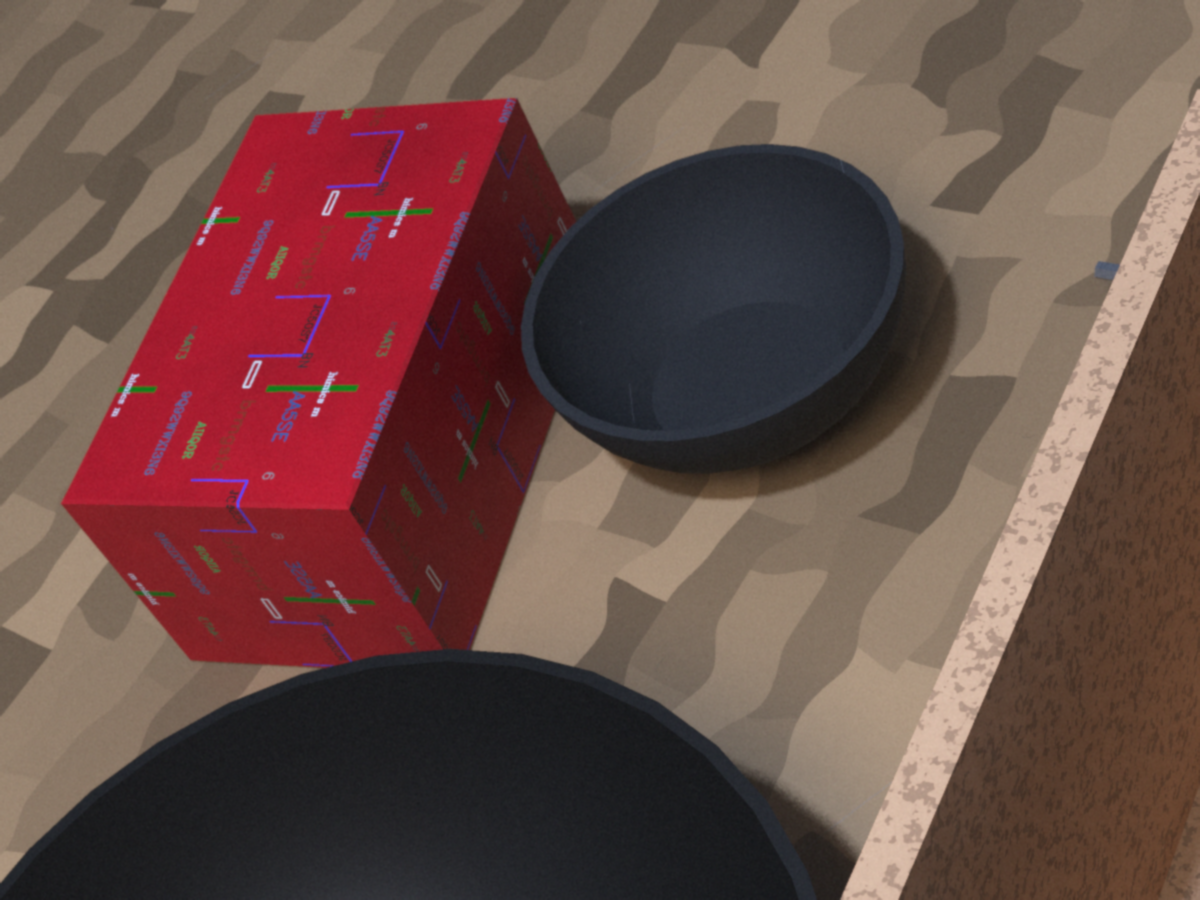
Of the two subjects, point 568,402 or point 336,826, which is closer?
point 336,826

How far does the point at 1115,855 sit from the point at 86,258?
0.40 m

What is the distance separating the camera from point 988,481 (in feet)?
1.67

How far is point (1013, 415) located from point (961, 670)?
0.19m

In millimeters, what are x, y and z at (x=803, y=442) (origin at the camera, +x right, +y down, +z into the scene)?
(47, -2, 512)

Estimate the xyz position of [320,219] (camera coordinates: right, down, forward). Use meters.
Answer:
(-0.069, -0.057, 0.542)

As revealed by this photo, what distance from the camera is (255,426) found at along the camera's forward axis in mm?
502

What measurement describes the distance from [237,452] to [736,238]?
0.14 metres

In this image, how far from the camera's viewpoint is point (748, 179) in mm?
556

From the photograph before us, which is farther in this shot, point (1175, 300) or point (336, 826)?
point (336, 826)

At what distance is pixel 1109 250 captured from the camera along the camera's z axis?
0.54 metres

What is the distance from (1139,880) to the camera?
41.5cm

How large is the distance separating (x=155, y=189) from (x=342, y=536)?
0.790 feet

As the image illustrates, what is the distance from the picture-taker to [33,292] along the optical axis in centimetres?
67.7

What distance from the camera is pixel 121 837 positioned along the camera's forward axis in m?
0.46

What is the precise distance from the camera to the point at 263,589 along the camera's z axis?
51.6 centimetres

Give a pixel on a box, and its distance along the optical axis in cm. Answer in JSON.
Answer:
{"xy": [335, 391], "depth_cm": 50.1}

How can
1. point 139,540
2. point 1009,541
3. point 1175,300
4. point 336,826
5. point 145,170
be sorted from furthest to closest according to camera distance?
point 145,170
point 139,540
point 336,826
point 1175,300
point 1009,541
